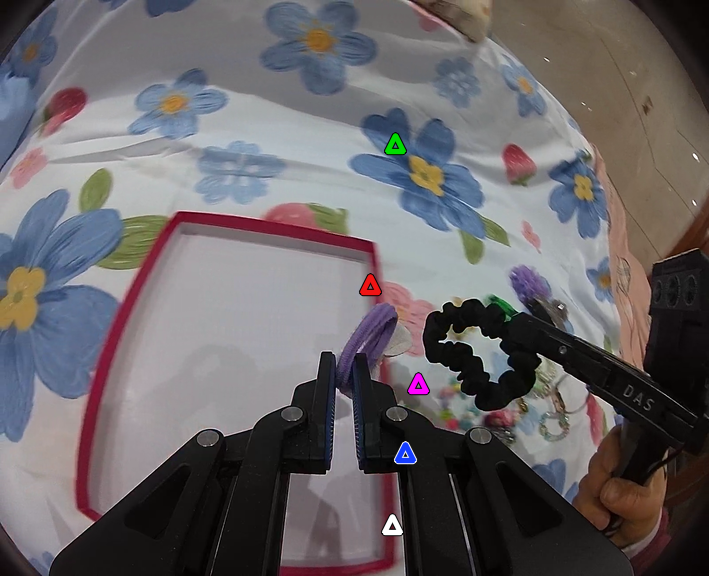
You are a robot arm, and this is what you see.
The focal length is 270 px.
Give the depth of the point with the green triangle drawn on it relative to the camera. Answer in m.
0.412 metres
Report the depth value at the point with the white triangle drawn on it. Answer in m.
0.125 metres
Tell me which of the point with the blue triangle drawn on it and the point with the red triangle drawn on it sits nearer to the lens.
The point with the blue triangle drawn on it
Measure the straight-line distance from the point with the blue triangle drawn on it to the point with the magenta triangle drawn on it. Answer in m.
0.170 metres
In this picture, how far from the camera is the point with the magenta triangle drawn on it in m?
0.224 metres
